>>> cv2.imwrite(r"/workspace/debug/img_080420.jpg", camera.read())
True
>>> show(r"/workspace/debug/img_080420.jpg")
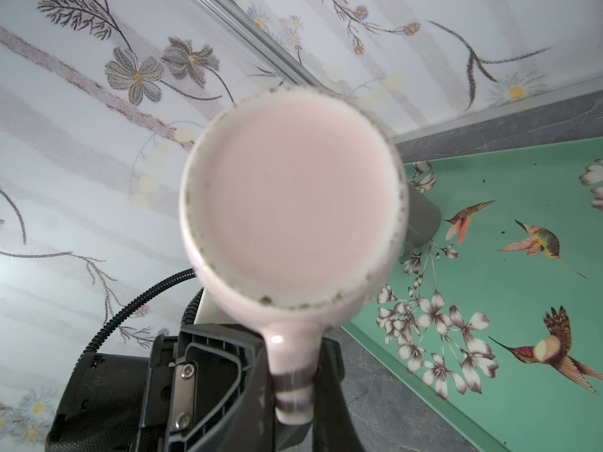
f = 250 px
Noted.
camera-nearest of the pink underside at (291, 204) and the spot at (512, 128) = the pink underside at (291, 204)
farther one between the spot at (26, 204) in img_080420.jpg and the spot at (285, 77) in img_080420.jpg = the spot at (285, 77) in img_080420.jpg
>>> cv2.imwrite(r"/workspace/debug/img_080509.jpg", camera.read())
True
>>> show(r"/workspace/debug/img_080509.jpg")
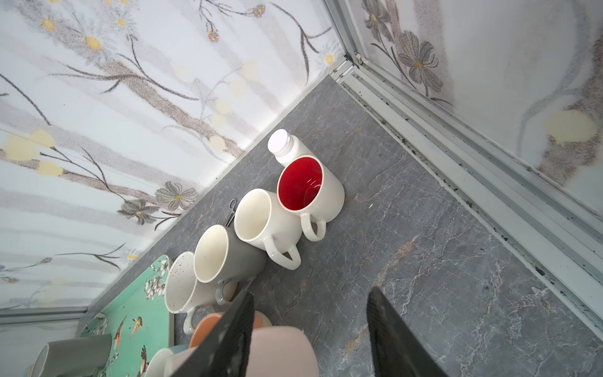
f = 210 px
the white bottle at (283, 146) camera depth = 32.6 cm
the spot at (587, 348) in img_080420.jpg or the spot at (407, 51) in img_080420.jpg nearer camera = the spot at (587, 348) in img_080420.jpg
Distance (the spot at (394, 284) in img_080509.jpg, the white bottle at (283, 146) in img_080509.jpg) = 23.5 cm
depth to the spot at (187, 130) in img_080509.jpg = 51.0 cm
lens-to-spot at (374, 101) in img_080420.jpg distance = 56.3 cm
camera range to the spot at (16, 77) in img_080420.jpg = 40.2 cm
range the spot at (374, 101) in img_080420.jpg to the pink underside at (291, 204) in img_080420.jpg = 59.0 cm
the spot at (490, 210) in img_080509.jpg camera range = 26.2 cm
